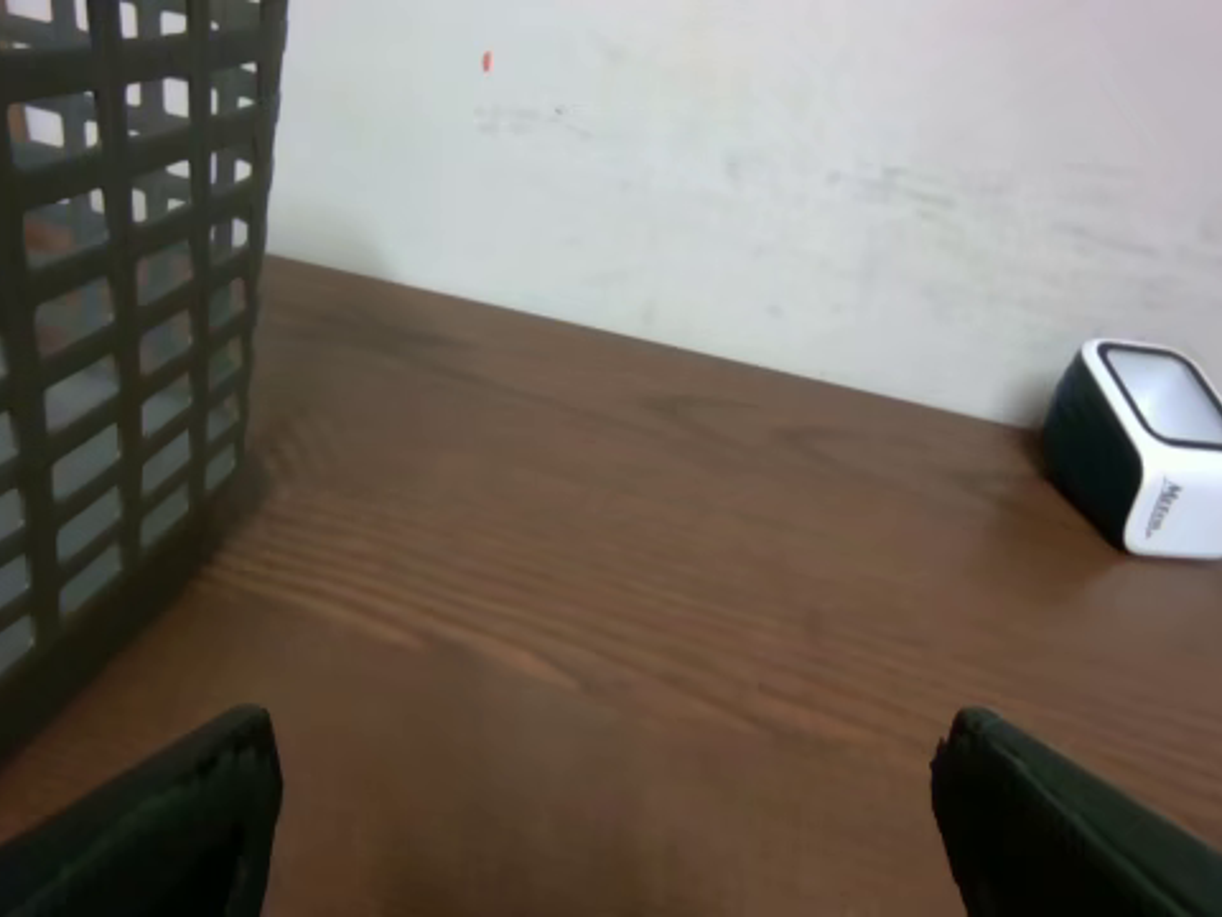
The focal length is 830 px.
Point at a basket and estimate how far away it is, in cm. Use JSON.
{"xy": [11, 332], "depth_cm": 19.5}
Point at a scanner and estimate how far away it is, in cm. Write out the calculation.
Location: (1159, 447)
Edge pixels: (1087, 518), (1216, 395)
Span in pixels = √((1216 − 1087)² + (518 − 395)²) = 178 px
Real span ≈ 10.5 cm
Depth = focal length × real span / span in pixels = 830 × 10.5 / 178 = 49.0 cm
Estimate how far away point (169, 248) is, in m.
0.248
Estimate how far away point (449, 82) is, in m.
0.549
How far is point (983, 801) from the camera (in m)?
0.084
